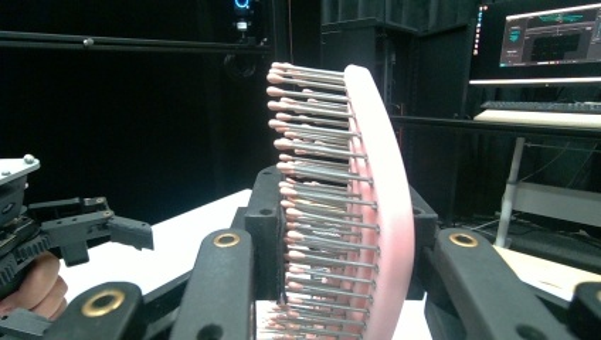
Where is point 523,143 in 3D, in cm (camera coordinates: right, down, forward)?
(99.5, -11.6, 135.9)

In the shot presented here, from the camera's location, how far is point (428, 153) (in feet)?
6.118

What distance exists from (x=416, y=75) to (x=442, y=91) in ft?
1.035

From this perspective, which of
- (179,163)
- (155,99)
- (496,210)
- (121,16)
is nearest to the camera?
(121,16)

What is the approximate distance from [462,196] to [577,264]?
602mm

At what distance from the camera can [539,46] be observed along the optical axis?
127.5 cm

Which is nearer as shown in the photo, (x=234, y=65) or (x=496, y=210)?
(x=234, y=65)

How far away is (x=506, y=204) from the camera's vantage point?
1.475 meters

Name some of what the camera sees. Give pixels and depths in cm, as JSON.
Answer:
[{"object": "monitor", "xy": [546, 38], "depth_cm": 125.4}]

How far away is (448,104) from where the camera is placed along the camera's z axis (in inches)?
61.80

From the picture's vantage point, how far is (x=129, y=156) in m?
1.146

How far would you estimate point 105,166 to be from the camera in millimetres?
1090

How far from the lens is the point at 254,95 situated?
1523 mm

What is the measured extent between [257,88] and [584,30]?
4.452ft

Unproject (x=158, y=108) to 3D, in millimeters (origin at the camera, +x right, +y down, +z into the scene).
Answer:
(-550, -239, 1192)

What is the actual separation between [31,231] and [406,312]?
1.159 feet

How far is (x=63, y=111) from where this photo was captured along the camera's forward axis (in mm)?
965

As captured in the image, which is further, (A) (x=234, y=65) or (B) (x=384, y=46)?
(B) (x=384, y=46)
